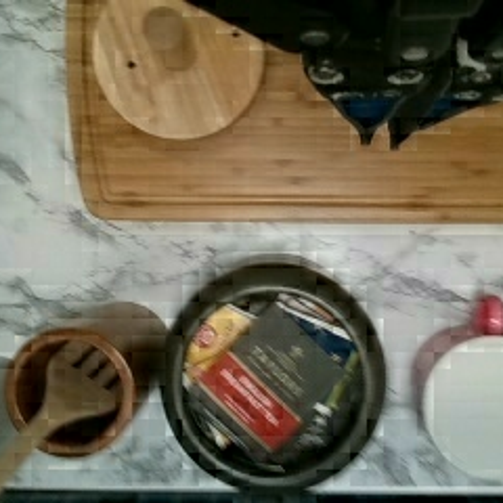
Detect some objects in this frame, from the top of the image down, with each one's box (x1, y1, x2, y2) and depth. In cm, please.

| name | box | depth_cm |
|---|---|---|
| round wooden lid | [92, 0, 264, 140] | 54.1 |
| round black bowl | [161, 262, 386, 493] | 45.5 |
| brown utensil holder | [6, 302, 166, 457] | 49.2 |

